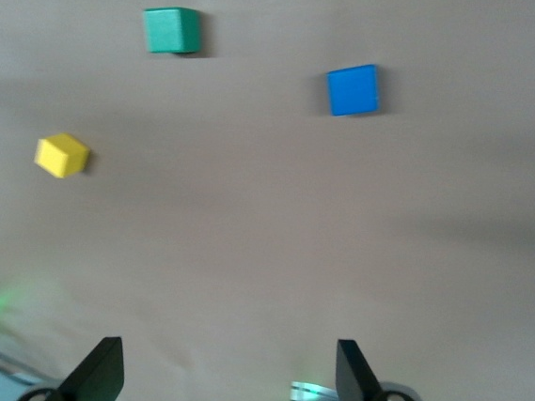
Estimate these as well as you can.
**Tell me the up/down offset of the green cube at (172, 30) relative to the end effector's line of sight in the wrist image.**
up 25.1 cm

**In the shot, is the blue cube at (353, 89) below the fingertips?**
no

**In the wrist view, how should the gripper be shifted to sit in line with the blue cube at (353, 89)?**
right 12.0 cm / up 17.2 cm

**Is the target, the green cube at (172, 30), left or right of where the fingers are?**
left

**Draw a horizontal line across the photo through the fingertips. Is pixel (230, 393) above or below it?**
below

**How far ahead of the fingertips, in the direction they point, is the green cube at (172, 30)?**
30.7 cm

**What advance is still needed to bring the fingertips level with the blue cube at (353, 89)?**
26.3 cm

